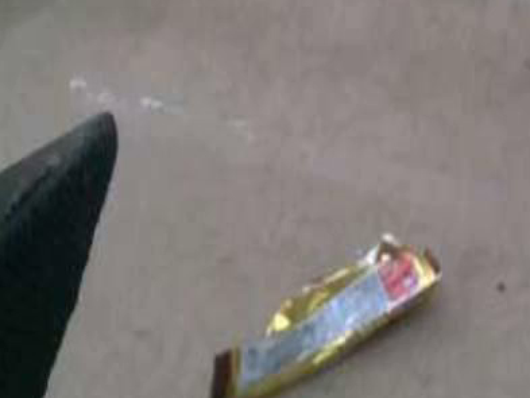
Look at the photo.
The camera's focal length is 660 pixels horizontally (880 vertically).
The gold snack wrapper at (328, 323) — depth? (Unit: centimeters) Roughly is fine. I'd estimate 50 cm.
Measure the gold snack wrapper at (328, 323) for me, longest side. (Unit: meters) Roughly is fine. My estimate is 0.19 m.
